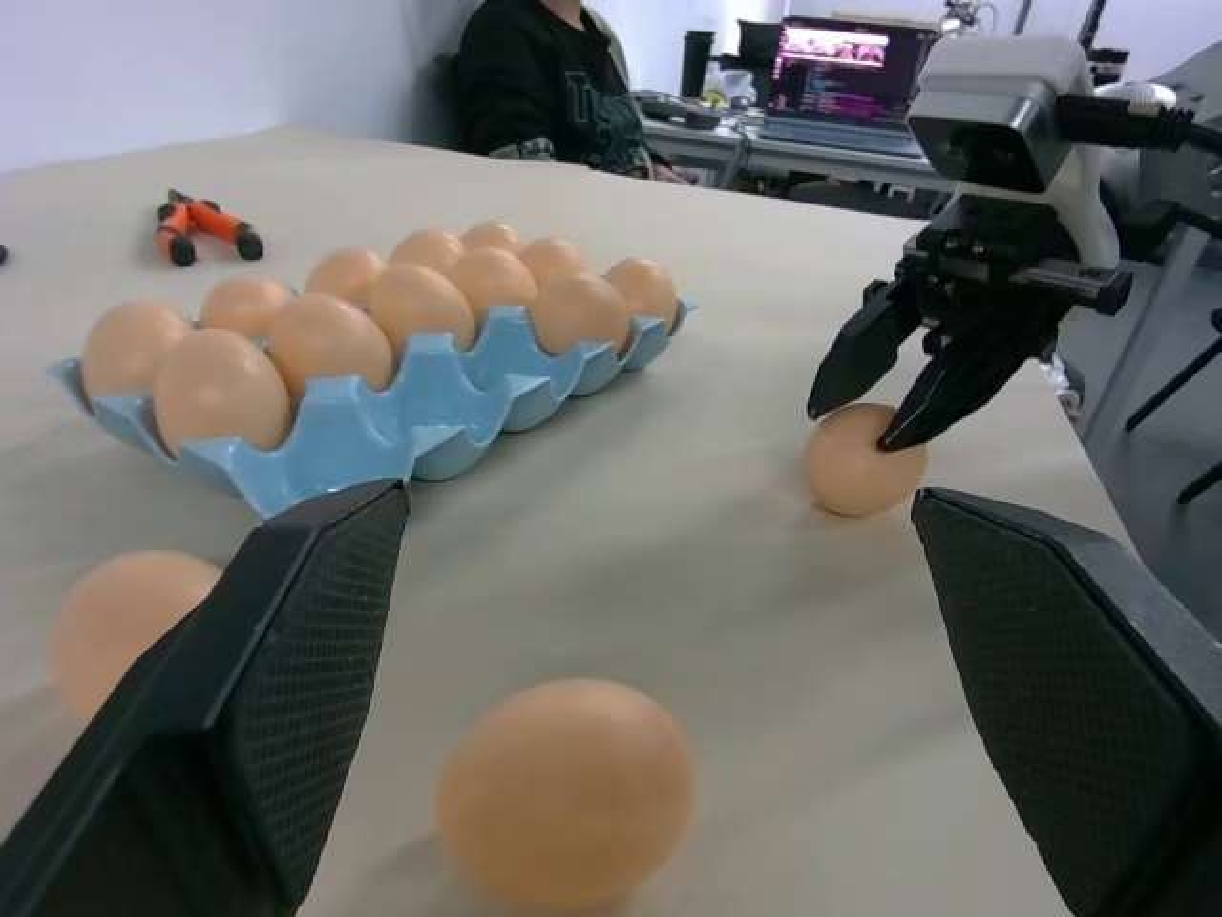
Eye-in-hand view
**Question:** camera frame: the location of the tan egg at x=566, y=793 relative to the light blue egg carton at x=426, y=428, as left/right, up/down, forward/back distances?
**Answer:** 0.054 m to the right, then 0.071 m down, then 0.121 m back

**Question:** Is the tan egg under 0.1 m wide? True or false?
**Answer:** true

